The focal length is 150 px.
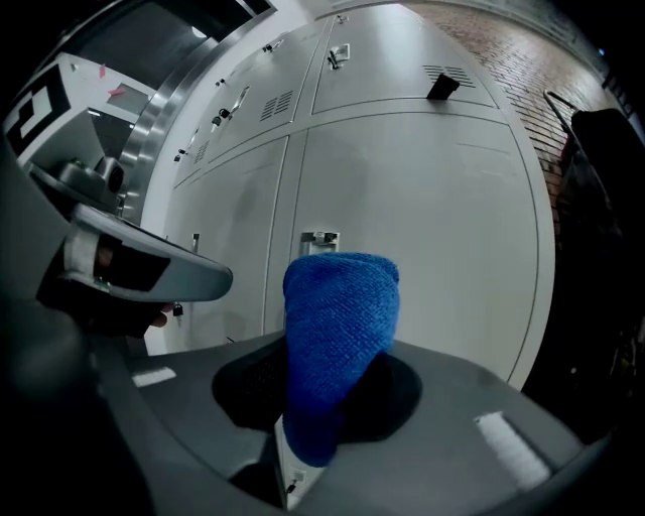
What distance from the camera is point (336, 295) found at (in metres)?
0.067

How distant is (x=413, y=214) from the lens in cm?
12.1

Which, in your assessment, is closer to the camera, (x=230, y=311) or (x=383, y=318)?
(x=383, y=318)

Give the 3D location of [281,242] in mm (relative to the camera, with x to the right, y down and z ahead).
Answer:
(-48, -16, 176)

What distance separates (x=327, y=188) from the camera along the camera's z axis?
6.17 inches

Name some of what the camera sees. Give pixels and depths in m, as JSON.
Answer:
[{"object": "cloth", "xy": [339, 333], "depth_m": 0.060}]

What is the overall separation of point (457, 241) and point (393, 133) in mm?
128

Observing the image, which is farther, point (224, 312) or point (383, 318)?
point (224, 312)

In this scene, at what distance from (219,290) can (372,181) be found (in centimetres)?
16.1

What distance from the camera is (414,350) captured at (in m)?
0.062

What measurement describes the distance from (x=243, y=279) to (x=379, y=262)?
0.191 meters

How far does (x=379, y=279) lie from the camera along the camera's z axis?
0.220 ft

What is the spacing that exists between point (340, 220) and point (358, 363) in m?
0.123

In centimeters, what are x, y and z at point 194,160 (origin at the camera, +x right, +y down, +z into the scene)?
(-40.5, -30.0, 34.6)

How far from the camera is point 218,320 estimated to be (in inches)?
8.92

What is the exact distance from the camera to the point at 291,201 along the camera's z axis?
6.85 inches

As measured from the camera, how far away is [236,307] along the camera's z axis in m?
0.205
